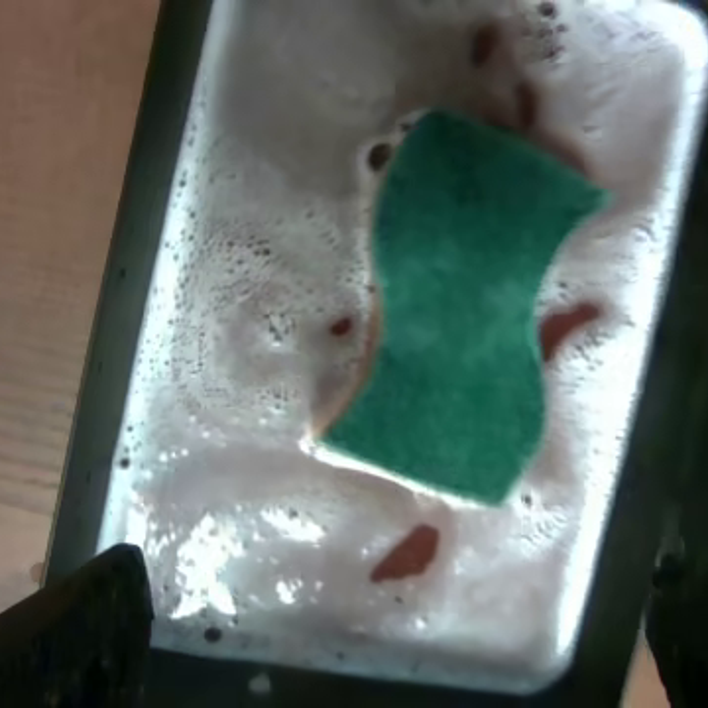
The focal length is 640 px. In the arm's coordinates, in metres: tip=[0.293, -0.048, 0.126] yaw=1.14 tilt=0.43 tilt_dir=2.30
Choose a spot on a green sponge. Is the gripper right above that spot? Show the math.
Green sponge: at (484, 203)
Going straight down, the gripper lands at: (334, 439)
Error right in the image ≈ 0.046 m
Error up in the image ≈ 0.074 m
Image right, in the arm's axes = (cos(yaw), sin(yaw)) = (cos(1.14), sin(1.14)) = (0.418, 0.909)
Image up, in the arm's axes = (-sin(yaw), cos(yaw)) = (-0.909, 0.418)
Move = error right × image right + error up × image up = 0.046 × (0.418, 0.909) + 0.074 × (-0.909, 0.418) = (-0.048, 0.073) m
New position = tip + move = (0.293, -0.048) + (-0.048, 0.073) = (0.245, 0.025) m
Length of the move = √((-0.048)² + 0.073²) = 0.087 m
Lined up (within 0.02 m)? 0.087 ≥ 0.02, so no
